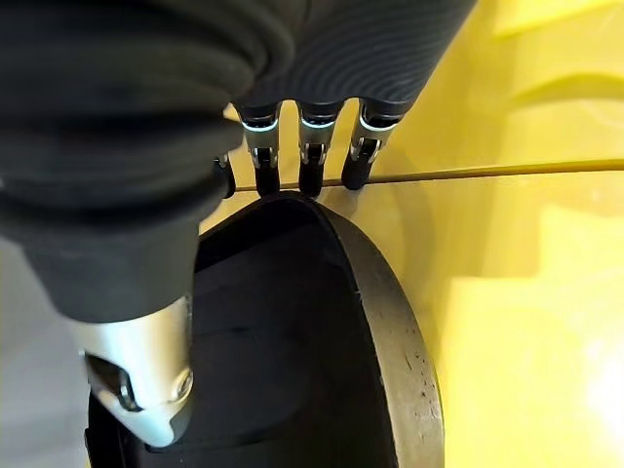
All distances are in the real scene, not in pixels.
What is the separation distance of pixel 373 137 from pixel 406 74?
0.181ft

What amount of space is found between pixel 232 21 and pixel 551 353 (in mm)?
162

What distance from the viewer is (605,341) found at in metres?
0.12

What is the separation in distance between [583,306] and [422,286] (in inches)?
2.45

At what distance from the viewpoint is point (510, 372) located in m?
0.14

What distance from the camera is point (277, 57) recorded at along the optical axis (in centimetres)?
6.0

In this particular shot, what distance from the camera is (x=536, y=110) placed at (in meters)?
0.14

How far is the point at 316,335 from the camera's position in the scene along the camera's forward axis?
0.608 ft

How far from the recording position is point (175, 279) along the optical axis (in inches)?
2.66

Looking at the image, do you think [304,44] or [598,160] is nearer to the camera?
[304,44]

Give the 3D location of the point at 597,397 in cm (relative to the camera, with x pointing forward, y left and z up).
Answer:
(11.8, -11.7, -5.8)

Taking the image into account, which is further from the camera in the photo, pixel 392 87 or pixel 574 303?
pixel 574 303

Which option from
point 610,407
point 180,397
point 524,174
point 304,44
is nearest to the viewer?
point 304,44

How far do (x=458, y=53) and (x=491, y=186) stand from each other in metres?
0.08

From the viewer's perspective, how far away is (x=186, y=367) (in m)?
0.09

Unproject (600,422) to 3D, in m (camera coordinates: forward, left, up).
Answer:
(0.116, -0.117, -0.067)

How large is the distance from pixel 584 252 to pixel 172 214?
15.5cm

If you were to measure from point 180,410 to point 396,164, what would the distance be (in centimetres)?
15.8

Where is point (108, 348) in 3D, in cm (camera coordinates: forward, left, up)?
(7.1, 4.3, -2.3)

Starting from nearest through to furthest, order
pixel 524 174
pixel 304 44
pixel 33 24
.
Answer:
pixel 33 24 < pixel 304 44 < pixel 524 174

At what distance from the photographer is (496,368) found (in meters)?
0.14

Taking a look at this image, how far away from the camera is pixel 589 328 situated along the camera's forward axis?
0.12m

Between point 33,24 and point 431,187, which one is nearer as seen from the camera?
point 33,24
